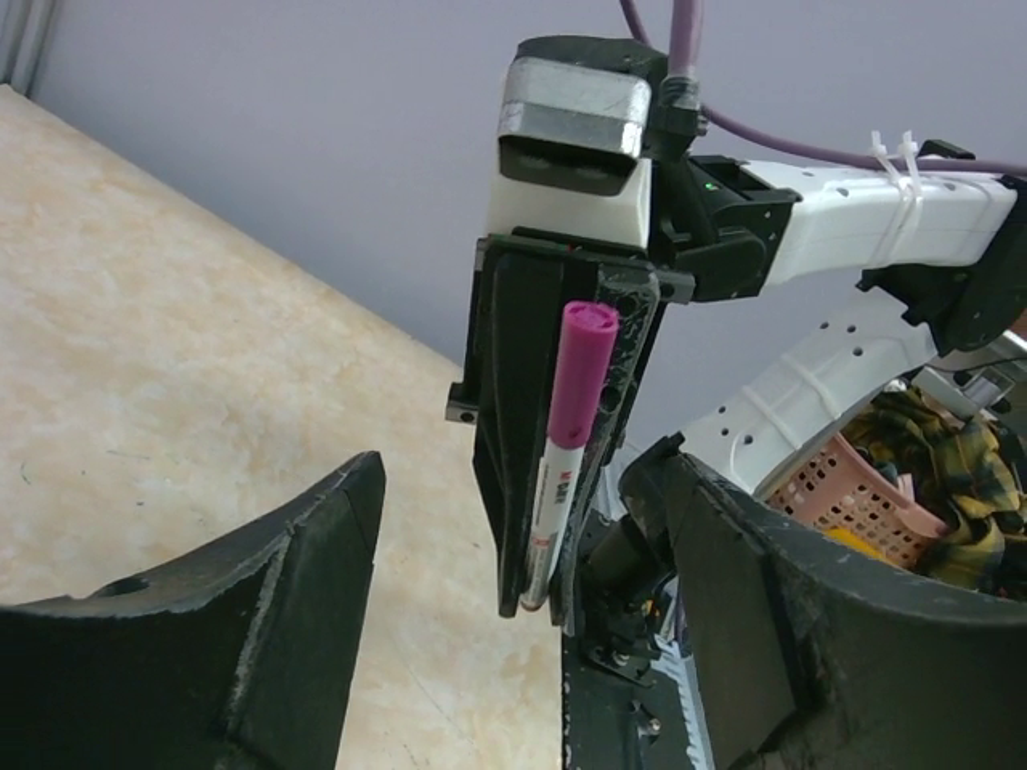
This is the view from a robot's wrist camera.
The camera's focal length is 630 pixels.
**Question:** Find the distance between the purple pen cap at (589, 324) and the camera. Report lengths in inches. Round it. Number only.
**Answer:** 5

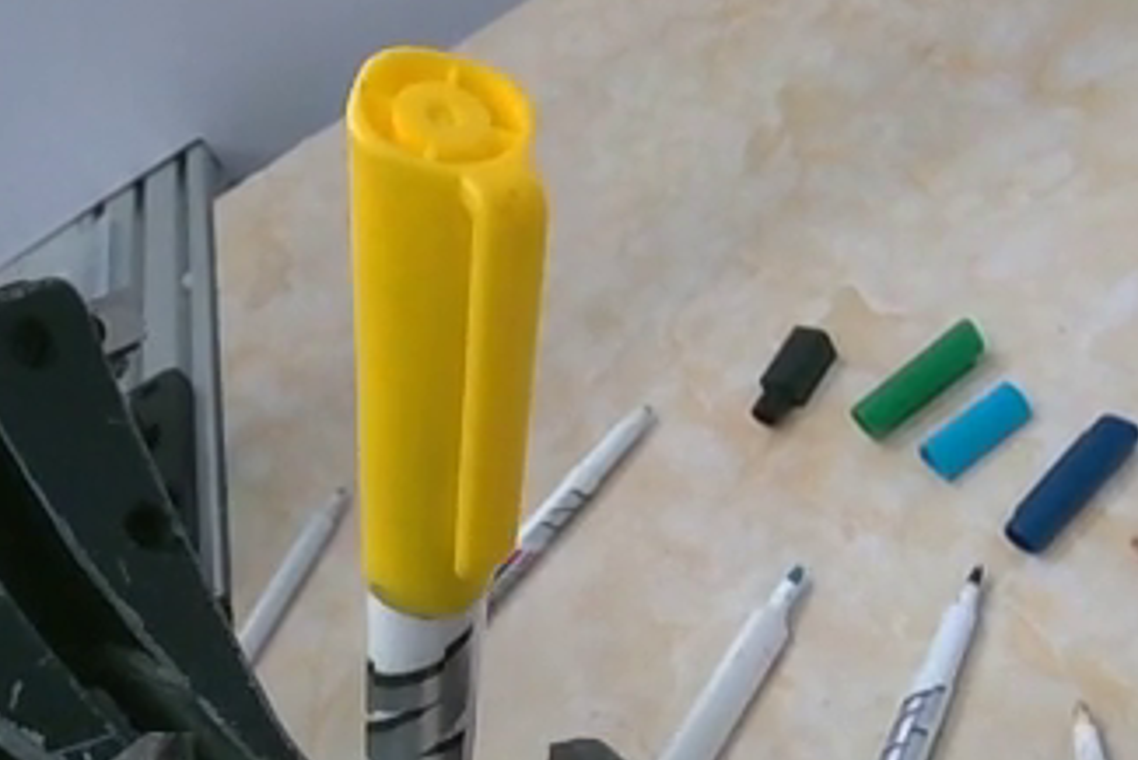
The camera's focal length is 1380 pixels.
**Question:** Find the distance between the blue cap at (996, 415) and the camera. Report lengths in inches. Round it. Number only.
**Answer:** 15

